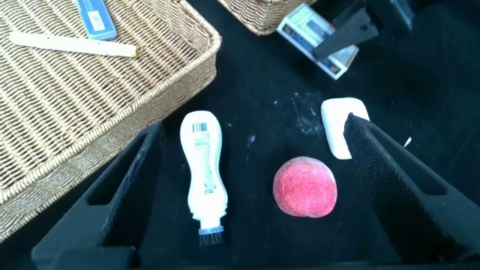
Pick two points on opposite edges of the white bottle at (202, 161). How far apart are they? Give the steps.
Real size ≈ 14.6 cm
Edge pixels: (198, 111), (211, 244)
Size in the image = √((211 − 198)² + (244 − 111)²) = 134 px
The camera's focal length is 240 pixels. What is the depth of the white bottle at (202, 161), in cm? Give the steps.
Depth = focal length × real size / size in the image = 240 × 14.6 / 134 = 26.1 cm
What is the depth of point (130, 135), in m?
0.282
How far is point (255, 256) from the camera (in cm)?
27.0
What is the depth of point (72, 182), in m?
0.261
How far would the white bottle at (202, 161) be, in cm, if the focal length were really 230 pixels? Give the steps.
Depth = focal length × real size / size in the image = 230 × 14.6 / 134 = 25.1 cm
